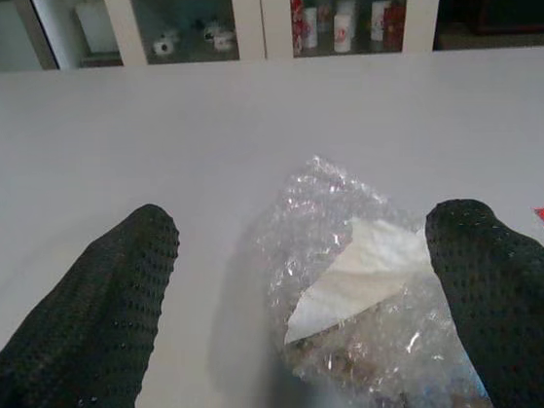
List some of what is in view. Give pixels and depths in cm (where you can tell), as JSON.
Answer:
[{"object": "glass-fronted cabinet", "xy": [247, 9]}, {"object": "bag", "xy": [364, 301], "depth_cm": 13.0}]

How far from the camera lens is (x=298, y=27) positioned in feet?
2.790

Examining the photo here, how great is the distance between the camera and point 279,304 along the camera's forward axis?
0.182 metres

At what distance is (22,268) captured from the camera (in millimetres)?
219

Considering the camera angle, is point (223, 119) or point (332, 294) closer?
point (332, 294)

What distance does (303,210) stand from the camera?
0.232 metres

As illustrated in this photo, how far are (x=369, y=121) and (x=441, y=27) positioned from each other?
701mm

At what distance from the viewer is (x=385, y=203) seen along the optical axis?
0.752 ft

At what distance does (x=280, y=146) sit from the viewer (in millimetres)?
306

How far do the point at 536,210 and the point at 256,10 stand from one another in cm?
73.6

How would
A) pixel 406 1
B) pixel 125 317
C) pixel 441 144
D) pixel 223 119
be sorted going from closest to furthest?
pixel 125 317 → pixel 441 144 → pixel 223 119 → pixel 406 1

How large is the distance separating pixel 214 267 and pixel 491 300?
15.0 cm

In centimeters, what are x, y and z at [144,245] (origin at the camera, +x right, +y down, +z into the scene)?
(-2.6, 0.8, 7.9)

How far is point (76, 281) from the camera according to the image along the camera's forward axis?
6.6 cm

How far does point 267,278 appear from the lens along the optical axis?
0.638ft

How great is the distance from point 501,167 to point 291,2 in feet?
2.245

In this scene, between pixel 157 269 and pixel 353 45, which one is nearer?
pixel 157 269

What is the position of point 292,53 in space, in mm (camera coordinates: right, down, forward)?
(44, -327, 845)
